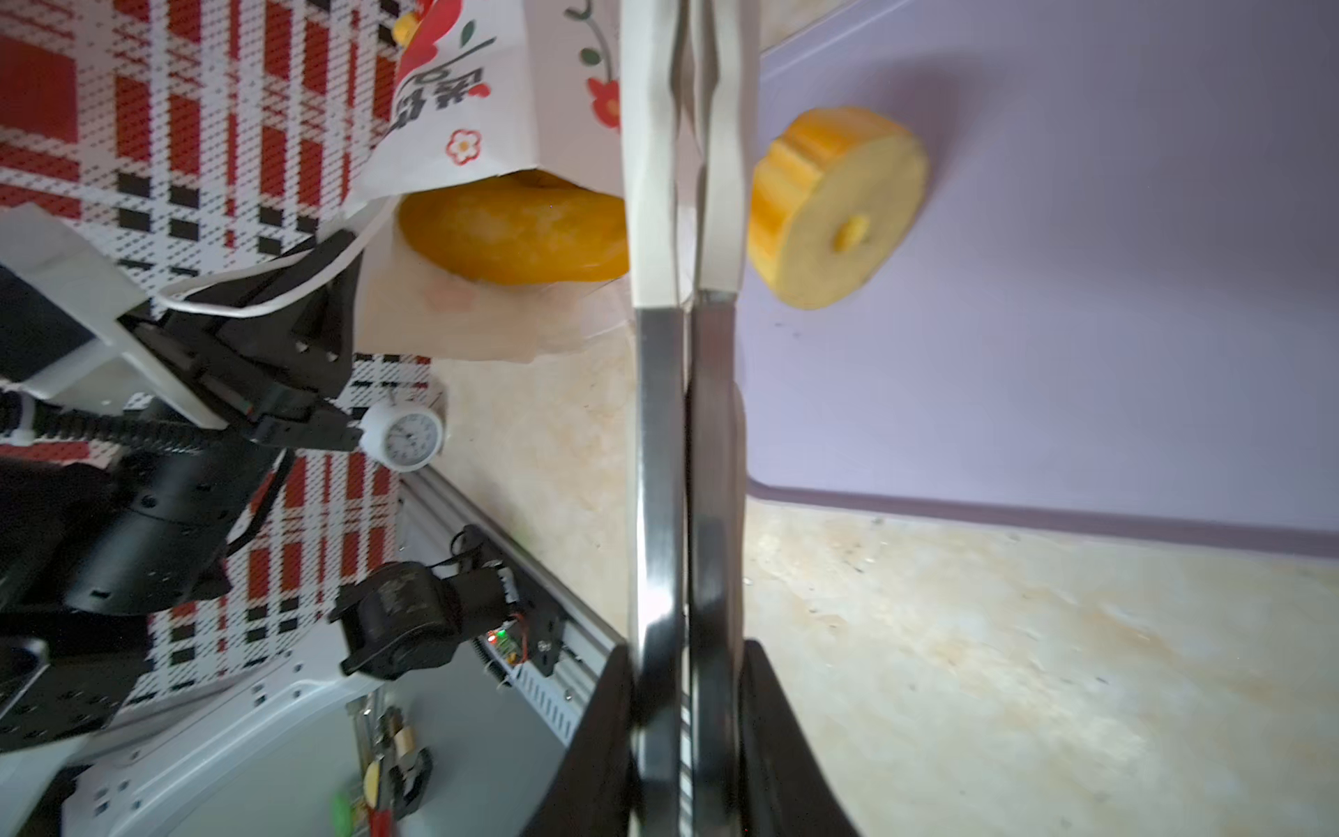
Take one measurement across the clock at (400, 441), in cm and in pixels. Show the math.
Physical size ≈ 8.3 cm
Endpoints: (398, 471), (404, 402)
Apparent size = √((404 − 398)² + (471 − 402)²) = 69 px
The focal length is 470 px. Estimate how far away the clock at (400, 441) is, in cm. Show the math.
Distance = focal length × physical size / apparent size = 470 × 8.3 / 69 = 56.5 cm
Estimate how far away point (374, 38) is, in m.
0.559
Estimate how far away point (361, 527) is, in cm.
69.1
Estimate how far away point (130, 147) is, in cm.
44.6
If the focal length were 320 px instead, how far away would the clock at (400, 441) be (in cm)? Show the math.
Distance = focal length × physical size / apparent size = 320 × 8.3 / 69 = 38.5 cm
